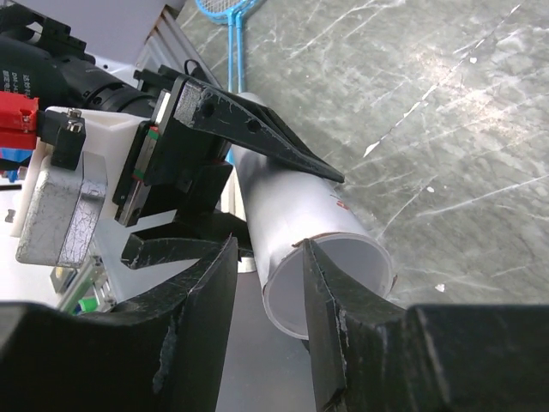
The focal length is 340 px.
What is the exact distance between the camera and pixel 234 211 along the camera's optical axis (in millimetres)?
516

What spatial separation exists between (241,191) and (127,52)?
25.46 inches

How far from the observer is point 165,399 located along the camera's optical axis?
0.069 meters

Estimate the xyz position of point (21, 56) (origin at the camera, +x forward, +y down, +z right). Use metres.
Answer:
(0.178, -0.079, -0.139)

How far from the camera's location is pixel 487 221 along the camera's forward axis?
337 millimetres

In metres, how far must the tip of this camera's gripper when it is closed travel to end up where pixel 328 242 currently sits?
0.032

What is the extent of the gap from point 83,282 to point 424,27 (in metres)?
0.873

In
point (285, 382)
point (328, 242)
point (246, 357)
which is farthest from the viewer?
point (246, 357)

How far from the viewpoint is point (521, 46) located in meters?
0.329

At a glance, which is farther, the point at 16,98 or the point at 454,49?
the point at 454,49

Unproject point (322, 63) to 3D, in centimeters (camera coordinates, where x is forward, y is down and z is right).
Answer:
(46.4, -19.4, 5.7)

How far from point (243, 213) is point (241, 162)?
0.252m

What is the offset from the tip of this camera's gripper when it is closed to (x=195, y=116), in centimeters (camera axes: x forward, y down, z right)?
(1.6, -6.2, -3.7)

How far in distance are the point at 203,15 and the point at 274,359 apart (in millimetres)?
607

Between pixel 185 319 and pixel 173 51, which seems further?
pixel 173 51

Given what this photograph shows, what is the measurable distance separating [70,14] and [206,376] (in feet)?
2.451

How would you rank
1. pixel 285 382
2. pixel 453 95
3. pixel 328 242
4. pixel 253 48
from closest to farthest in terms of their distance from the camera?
pixel 328 242, pixel 453 95, pixel 285 382, pixel 253 48

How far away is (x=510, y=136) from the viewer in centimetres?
33.0

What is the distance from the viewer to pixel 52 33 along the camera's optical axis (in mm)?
233

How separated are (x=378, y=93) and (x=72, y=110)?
0.358m

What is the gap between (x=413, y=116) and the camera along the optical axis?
0.387 meters

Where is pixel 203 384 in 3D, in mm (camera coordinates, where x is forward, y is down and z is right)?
(90, 48, -21)

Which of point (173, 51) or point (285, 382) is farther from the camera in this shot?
point (173, 51)

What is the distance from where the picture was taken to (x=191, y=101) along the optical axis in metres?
0.164

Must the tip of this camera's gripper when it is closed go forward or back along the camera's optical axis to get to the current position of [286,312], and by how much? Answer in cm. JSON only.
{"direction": "forward", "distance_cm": 2.6}

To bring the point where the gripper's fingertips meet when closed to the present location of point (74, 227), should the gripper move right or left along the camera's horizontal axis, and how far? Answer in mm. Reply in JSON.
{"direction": "left", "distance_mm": 77}

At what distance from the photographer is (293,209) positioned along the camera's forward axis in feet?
0.604
